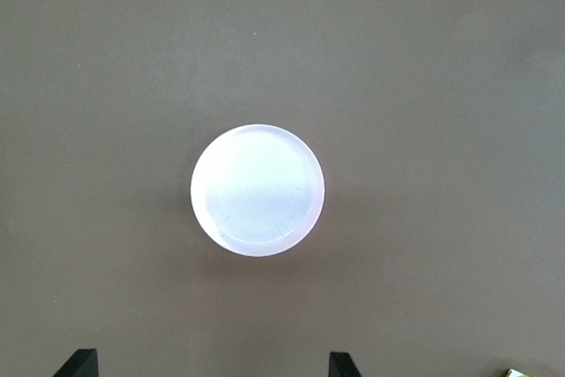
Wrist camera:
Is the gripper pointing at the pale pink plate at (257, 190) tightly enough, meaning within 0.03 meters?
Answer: no
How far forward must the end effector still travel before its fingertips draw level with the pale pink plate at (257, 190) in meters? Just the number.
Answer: 0.407
